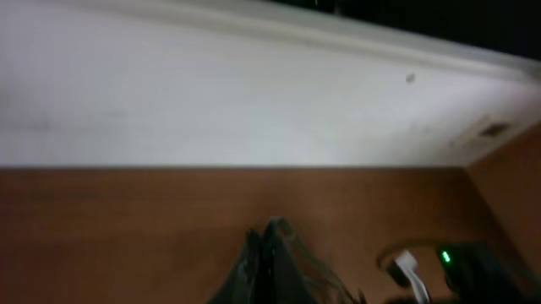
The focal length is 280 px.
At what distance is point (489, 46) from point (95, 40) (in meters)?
0.773

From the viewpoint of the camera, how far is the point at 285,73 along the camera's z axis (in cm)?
47.0

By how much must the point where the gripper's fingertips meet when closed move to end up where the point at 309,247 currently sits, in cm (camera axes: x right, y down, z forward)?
(9.0, 18.4, 53.7)

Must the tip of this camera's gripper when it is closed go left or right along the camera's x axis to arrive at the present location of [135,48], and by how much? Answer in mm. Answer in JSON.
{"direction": "left", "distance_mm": 187}

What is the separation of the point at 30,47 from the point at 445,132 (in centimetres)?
89.0

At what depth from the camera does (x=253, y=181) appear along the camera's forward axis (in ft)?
2.252

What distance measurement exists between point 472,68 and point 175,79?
578mm

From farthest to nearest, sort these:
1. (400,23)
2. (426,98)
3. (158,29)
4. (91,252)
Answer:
(426,98) > (400,23) > (91,252) > (158,29)

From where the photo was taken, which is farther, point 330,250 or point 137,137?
point 330,250

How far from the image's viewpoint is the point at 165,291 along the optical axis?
1.619 feet

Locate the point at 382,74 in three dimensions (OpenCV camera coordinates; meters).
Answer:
(0.211, -0.148, 0.517)

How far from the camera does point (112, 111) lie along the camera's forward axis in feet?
1.523

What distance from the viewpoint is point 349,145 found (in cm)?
71.5

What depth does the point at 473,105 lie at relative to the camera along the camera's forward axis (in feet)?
2.173

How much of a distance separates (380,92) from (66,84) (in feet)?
1.809

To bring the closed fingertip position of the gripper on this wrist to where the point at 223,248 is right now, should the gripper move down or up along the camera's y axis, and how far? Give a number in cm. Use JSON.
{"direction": "down", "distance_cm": 16.6}

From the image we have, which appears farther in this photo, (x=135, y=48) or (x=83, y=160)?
(x=83, y=160)

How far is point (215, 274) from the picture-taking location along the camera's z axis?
1.758 feet

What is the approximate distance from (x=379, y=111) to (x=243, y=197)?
14.53 inches

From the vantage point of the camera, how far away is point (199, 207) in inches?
23.86

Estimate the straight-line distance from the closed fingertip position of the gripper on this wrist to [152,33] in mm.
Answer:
370

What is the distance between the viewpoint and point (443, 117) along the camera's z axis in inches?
27.11

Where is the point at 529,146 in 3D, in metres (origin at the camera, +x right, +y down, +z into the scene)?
(0.779, -0.018, 0.819)

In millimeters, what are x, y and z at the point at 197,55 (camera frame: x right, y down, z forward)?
(-110, -145, 408)

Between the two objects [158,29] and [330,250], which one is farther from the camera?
[330,250]

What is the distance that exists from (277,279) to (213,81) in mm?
429

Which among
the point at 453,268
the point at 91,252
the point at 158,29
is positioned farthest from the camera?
the point at 91,252
